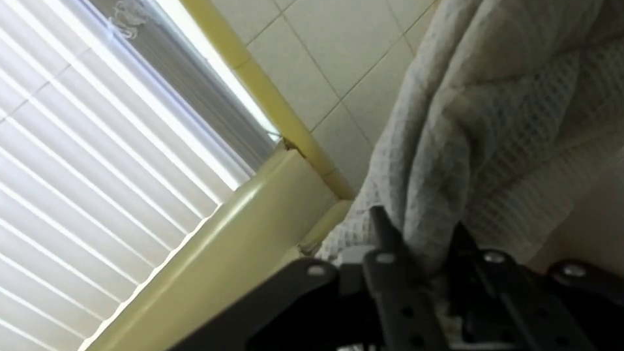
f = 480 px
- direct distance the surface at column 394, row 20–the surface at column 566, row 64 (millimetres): 409
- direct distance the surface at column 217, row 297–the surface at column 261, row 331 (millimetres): 416
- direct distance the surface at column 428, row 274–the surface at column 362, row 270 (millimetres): 22
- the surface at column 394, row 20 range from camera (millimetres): 521
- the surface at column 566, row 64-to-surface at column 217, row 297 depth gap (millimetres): 356
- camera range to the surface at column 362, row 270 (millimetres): 129
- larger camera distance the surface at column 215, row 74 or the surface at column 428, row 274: surface at column 215, row 74
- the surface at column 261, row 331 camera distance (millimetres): 96
